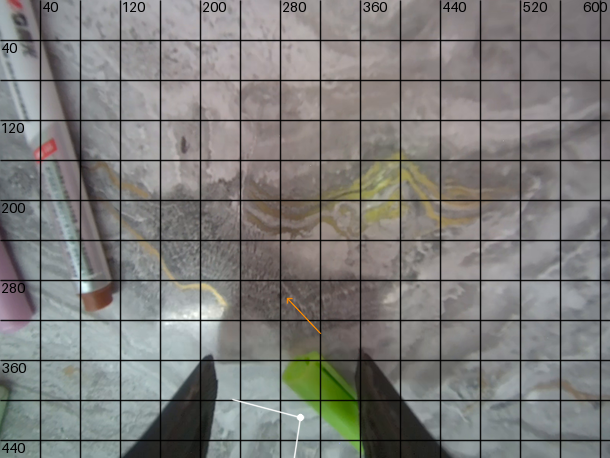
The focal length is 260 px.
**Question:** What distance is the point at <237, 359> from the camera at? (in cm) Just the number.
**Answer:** 10.0

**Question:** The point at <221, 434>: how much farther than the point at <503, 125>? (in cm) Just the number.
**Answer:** 3.4

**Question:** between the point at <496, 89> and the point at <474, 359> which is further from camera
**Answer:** point at <474, 359>

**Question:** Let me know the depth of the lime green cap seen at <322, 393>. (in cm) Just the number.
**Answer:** 9.2

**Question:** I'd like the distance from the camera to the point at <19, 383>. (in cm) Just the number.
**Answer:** 10.7

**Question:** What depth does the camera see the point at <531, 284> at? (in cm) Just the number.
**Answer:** 8.9

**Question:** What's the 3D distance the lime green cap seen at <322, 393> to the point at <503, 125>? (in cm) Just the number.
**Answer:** 9.6

